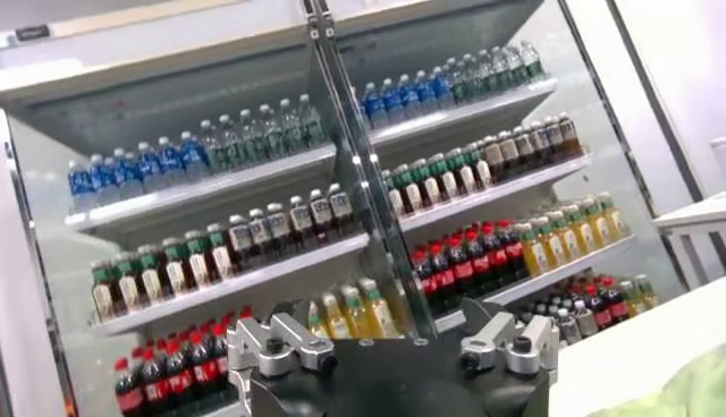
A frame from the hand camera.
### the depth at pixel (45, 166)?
118.2 cm

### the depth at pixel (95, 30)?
108.1 cm

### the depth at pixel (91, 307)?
112.8 cm

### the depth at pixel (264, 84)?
139.3 cm

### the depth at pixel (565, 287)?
150.3 cm

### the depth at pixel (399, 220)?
130.4 cm

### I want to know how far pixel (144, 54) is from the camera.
109.5 cm

